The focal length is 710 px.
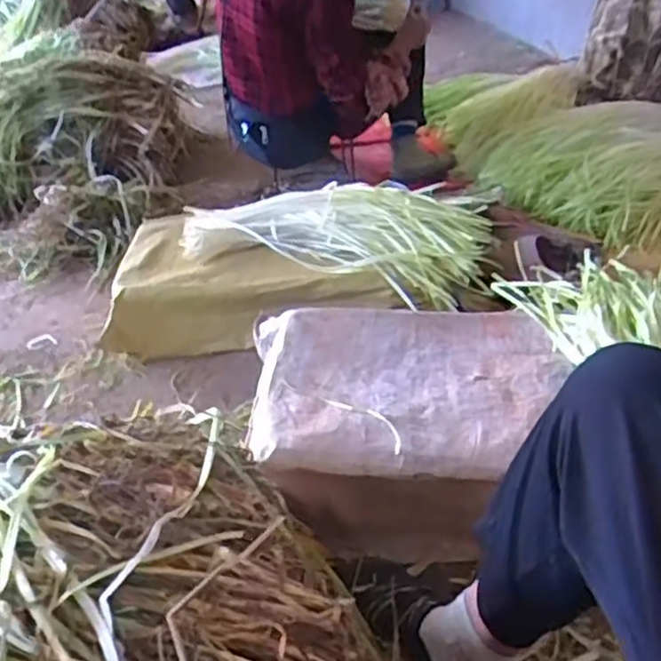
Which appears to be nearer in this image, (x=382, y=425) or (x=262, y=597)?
(x=262, y=597)

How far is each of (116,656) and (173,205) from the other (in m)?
1.524

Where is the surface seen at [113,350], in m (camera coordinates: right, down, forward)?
(-0.420, 0.039, 1.363)

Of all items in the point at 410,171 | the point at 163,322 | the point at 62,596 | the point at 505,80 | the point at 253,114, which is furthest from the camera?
the point at 505,80

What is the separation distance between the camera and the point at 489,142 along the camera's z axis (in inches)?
86.39

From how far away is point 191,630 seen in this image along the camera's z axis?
526mm

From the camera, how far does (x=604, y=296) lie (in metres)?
1.179

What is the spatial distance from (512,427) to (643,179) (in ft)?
3.654

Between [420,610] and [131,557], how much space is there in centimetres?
38.8

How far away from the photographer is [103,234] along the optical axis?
1661mm

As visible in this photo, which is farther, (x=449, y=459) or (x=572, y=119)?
(x=572, y=119)

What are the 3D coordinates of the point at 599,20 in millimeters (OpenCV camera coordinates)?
(983, -1132, 2580)

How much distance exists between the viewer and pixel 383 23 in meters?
1.599

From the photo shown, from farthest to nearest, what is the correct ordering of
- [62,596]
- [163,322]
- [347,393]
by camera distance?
[163,322], [347,393], [62,596]

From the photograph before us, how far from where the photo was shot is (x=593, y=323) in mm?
1082

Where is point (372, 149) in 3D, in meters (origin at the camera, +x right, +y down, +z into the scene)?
(0.134, -0.576, 2.247)

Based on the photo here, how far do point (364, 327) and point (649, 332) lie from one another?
42.6 centimetres

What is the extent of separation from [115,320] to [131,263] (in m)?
0.166

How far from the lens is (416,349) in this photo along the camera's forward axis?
1.103 metres

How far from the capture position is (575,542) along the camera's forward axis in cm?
52.2

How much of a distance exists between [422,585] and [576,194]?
1185mm

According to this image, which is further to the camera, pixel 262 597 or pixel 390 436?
pixel 390 436

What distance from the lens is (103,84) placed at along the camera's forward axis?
1844 millimetres
